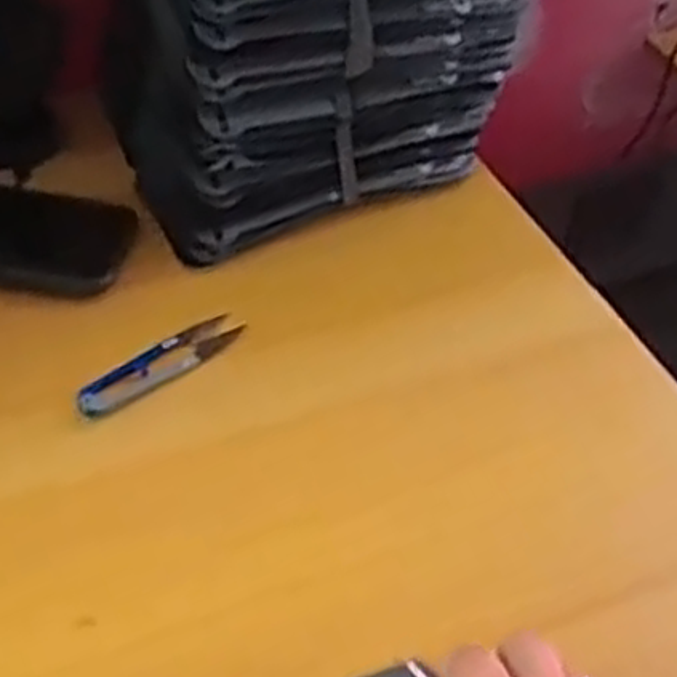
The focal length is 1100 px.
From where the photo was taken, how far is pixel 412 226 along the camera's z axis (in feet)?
2.28

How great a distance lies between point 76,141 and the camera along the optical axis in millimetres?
718

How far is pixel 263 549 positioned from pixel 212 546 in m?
0.03

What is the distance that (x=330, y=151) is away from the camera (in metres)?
0.64

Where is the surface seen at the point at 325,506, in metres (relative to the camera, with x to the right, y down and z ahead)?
(-0.008, 0.099, 0.664)

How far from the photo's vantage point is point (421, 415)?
2.214 feet

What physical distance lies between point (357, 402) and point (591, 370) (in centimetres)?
13.8

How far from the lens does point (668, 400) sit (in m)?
0.61

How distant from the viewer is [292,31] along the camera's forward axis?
57.8 centimetres

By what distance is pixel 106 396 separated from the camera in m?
0.57

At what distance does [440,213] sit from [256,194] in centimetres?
12.8

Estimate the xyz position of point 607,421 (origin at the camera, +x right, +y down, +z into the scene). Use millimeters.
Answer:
(149, 46, 630)

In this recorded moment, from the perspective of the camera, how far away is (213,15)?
552 mm

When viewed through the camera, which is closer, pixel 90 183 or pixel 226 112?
pixel 226 112

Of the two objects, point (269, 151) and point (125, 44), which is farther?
point (125, 44)

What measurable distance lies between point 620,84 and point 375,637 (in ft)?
1.89

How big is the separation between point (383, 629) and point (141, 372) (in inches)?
8.18

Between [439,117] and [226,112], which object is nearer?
[226,112]

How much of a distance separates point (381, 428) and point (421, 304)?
7.9 centimetres

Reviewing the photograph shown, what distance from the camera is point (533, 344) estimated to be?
65.7 cm

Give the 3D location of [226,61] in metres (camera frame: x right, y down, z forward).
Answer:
(-0.059, -0.147, 0.577)
